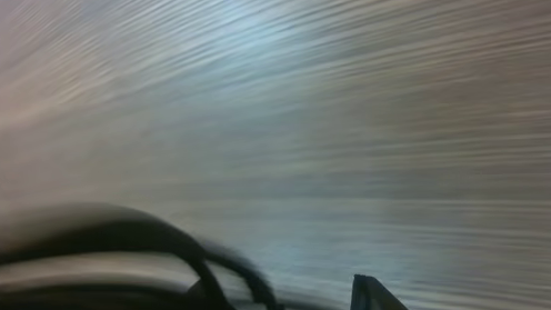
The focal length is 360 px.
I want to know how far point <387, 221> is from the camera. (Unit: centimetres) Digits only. 17
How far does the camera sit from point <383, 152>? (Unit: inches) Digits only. 6
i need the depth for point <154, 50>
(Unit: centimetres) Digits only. 22
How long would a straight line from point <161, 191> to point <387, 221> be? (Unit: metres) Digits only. 0.16
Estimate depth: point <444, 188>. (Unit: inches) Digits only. 6
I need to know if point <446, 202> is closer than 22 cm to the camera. Yes.
